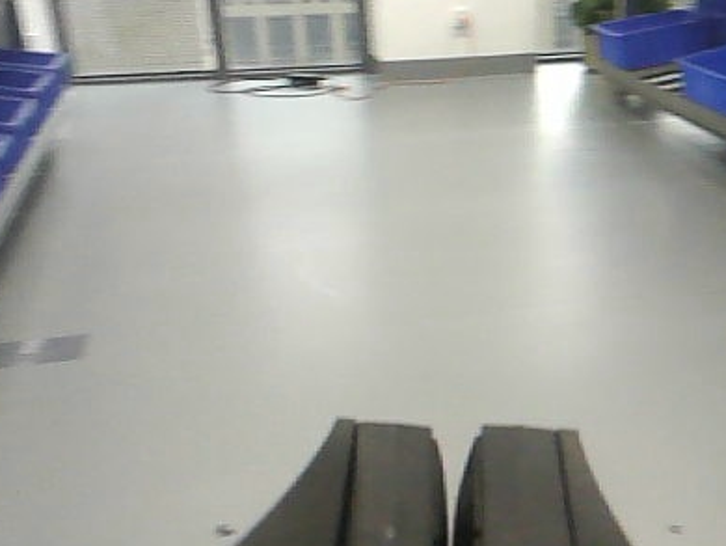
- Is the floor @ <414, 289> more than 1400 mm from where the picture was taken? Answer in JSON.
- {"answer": true}
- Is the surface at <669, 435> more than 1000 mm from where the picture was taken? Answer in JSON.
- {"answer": true}
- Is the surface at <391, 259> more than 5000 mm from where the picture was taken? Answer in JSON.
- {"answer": false}
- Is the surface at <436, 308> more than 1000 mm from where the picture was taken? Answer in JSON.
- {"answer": true}
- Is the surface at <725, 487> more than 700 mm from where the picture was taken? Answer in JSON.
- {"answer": true}
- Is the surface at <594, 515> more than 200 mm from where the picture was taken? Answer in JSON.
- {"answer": false}
